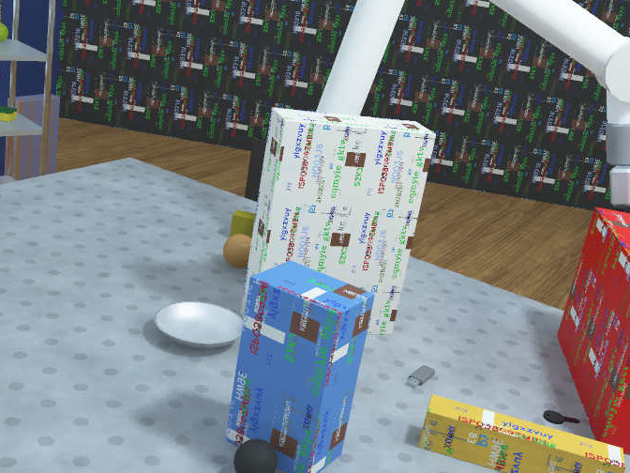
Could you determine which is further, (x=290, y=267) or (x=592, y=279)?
(x=592, y=279)

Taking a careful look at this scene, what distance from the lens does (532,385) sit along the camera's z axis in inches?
41.14

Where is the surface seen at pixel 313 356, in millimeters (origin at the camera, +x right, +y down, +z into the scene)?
(-1, 105, 750)

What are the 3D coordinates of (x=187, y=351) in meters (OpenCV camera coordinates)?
(-0.146, 0.132, 0.980)

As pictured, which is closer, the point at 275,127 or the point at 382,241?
the point at 275,127

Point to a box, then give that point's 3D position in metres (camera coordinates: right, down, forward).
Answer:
(298,364), at (-0.015, 0.114, 0.761)

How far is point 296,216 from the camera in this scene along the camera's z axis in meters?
1.002

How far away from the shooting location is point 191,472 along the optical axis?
0.774 metres

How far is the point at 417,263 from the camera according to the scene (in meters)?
1.373

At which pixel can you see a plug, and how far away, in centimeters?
(420, 376), 100.0 centimeters

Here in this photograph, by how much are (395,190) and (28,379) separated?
46.6 cm

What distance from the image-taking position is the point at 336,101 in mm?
1177

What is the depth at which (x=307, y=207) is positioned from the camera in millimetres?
1002

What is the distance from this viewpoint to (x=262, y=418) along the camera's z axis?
796 mm

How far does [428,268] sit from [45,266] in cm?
58.4

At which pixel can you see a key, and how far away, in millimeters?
(558, 418), 973 millimeters

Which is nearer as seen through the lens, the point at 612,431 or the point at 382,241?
the point at 612,431

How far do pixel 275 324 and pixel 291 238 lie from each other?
10.13 inches

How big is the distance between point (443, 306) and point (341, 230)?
0.273 meters

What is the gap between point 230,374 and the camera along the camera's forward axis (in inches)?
37.27
